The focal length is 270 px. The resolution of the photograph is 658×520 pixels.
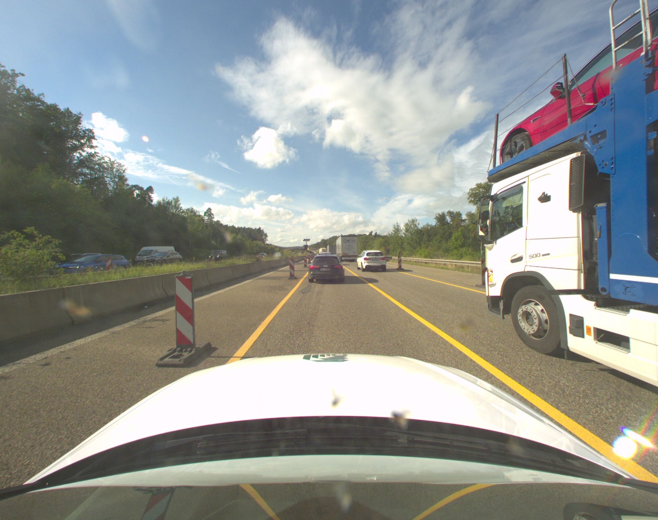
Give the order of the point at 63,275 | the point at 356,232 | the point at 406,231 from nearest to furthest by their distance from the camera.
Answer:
the point at 63,275, the point at 356,232, the point at 406,231

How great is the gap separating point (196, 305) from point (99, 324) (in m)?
3.52

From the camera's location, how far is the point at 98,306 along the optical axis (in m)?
6.64

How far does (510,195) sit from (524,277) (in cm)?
137

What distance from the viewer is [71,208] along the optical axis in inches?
1092

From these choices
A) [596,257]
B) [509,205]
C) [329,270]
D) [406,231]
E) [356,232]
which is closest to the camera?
[596,257]

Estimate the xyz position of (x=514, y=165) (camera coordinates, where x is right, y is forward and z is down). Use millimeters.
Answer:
(2958, 4380, -1496)

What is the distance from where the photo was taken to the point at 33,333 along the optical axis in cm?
506

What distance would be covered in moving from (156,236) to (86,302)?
41144 mm

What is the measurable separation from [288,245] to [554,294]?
1359 centimetres

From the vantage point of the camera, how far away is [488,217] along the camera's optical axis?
485 cm

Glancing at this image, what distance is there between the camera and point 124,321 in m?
6.14

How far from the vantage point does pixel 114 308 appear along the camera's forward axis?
7.04 meters

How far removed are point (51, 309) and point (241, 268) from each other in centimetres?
1264

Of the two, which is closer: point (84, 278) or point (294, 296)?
point (84, 278)

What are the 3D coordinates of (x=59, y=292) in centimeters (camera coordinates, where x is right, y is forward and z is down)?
(-583, 575, 69)

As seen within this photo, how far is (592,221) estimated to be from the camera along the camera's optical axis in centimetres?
324

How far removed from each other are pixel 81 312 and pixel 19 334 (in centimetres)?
133

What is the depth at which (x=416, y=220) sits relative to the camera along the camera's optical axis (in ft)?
223

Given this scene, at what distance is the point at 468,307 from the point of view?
7.46 metres

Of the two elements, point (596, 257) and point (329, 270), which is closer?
point (596, 257)

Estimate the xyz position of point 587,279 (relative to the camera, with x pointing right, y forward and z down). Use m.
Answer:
(3.03, 3.29, 0.22)

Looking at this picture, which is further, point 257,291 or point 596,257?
point 257,291
